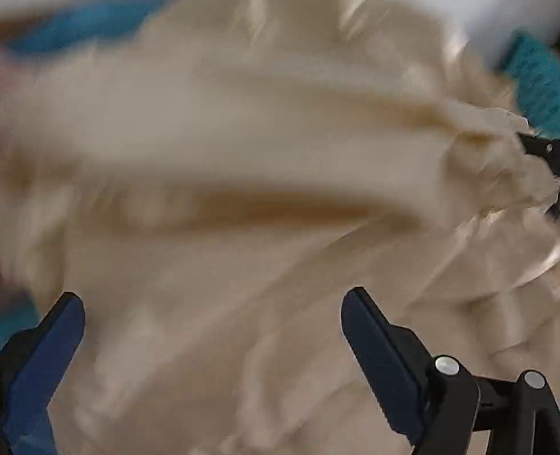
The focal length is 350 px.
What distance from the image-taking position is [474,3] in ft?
1.62

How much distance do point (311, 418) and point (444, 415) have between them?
116 mm

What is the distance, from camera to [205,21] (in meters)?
0.26

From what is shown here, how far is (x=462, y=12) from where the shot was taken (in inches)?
20.05

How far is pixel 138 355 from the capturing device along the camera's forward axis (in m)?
0.14

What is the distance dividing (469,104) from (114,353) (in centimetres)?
36.5

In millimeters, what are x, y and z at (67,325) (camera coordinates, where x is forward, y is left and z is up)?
(87, 61, -31)

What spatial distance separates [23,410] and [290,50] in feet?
1.00

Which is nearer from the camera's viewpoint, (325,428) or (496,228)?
(325,428)

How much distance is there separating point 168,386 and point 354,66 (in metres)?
0.28

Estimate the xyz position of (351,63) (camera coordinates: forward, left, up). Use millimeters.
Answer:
(285, -69, 143)

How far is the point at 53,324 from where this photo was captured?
0.08 metres

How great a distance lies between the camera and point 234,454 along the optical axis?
0.14 m

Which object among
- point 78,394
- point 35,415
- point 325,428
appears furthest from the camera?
point 325,428

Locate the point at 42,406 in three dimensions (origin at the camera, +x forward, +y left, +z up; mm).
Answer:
(67, 58, -49)

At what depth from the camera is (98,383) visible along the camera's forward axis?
4.87 inches

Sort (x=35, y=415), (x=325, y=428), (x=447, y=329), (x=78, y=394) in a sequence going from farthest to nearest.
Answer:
(x=447, y=329), (x=325, y=428), (x=78, y=394), (x=35, y=415)

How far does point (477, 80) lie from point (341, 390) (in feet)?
1.12

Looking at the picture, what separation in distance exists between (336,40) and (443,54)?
0.12 metres

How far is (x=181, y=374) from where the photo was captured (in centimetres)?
14.5

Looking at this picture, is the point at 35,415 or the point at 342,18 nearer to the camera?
the point at 35,415

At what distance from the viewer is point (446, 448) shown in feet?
0.18

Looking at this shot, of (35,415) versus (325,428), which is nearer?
(35,415)
